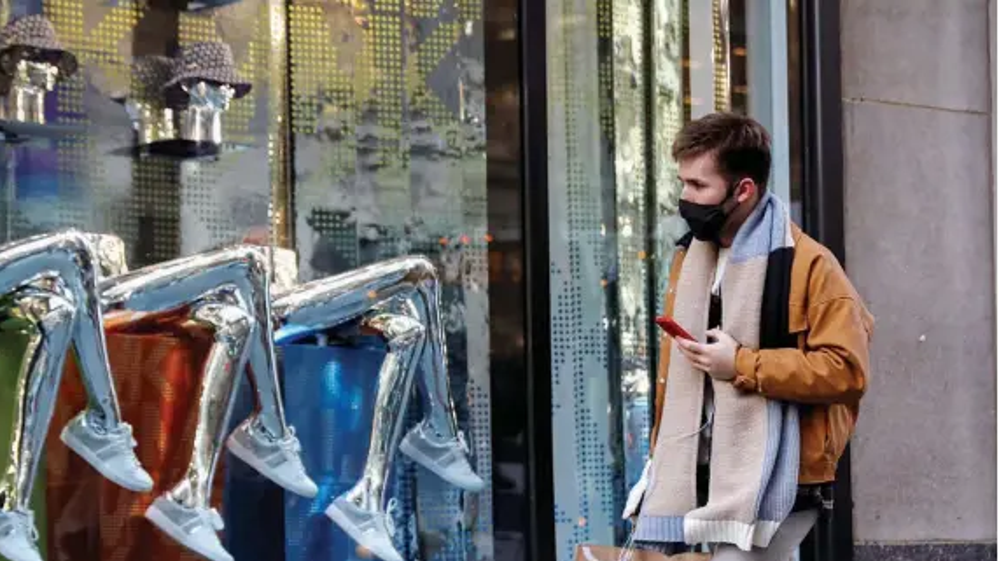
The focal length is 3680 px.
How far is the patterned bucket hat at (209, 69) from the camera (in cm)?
1101.1
